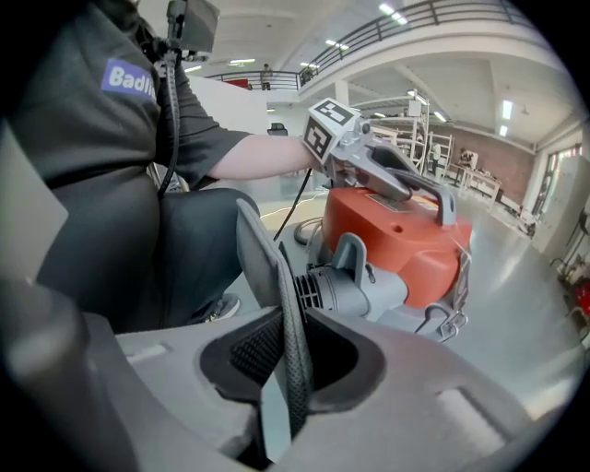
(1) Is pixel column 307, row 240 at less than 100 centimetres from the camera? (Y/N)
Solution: Y
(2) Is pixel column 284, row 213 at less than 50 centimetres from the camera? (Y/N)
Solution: N
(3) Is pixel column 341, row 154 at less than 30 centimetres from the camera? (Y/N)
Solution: Y
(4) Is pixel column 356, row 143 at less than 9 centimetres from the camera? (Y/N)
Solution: N
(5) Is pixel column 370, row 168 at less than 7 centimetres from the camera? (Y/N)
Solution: N
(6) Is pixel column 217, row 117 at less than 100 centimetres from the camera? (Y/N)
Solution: N
